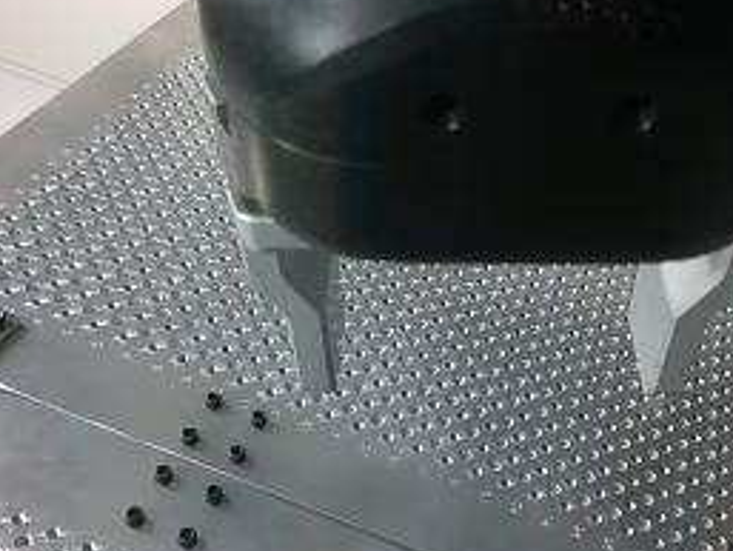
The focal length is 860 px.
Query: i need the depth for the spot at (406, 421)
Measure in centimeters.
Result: 55.5
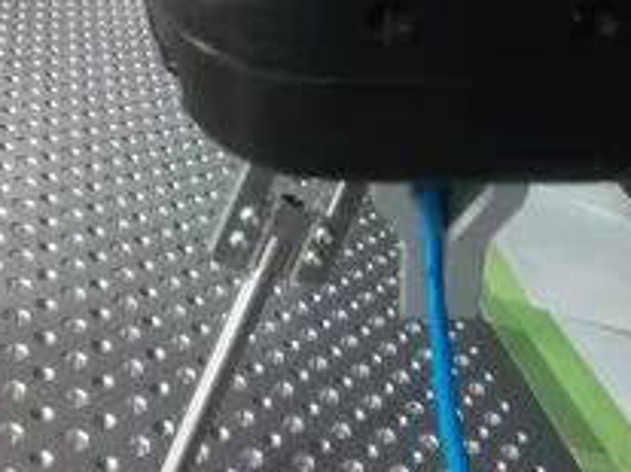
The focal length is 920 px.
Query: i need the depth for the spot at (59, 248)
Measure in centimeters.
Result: 39.1
